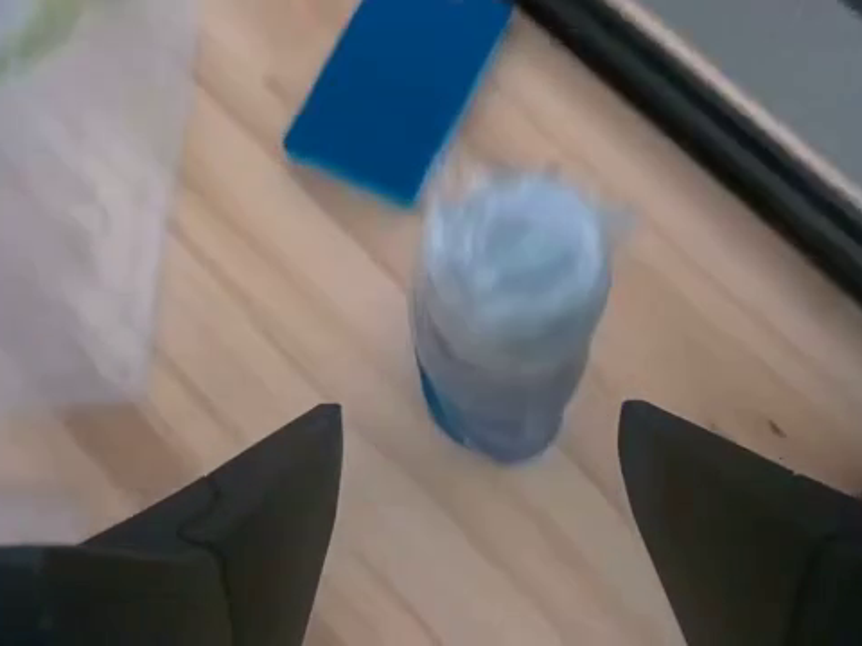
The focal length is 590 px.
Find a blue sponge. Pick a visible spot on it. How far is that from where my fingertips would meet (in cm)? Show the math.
Where the fingertips would meet: at (485, 427), depth ≈ 10.9 cm
Blue sponge: at (385, 106), depth ≈ 25.4 cm
Ahead = object depth - fingertip depth = 25.4 - 10.9 = 14.5 cm
Right of the fingertips ≈ -3.0 cm
Down from the fingertips ≈ -11.5 cm
Distance = sqrt(ahead^2 + right^2 + down^2) = sqrt(14.5^2 + (-3.0)^2 + (-11.5)^2) = 18.7 cm
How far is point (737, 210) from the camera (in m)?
0.25
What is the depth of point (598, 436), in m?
0.24
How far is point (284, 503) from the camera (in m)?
0.07
